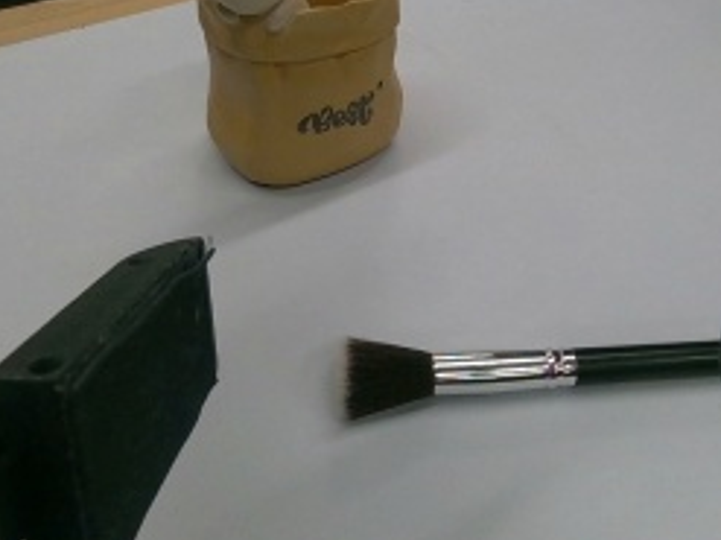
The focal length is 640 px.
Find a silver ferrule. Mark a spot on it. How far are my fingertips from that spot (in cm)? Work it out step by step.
Where the fingertips would meet: at (457, 275), depth: about 11.4 cm
Silver ferrule: at (494, 372), depth: about 20.1 cm
Ahead = object depth - fingertip depth = 20.1 - 11.4 = 8.7 cm
Right of the fingertips: about 1.9 cm
Down from the fingertips: about 3.6 cm
Total distance = sqrt(ahead^2 + right^2 + down^2) = sqrt(8.7^2 + 1.9^2 + 3.6^2) = 9.6 cm
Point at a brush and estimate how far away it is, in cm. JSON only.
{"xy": [401, 375], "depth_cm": 19.6}
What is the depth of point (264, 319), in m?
0.223
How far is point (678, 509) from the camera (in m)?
0.180
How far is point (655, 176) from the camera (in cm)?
28.3
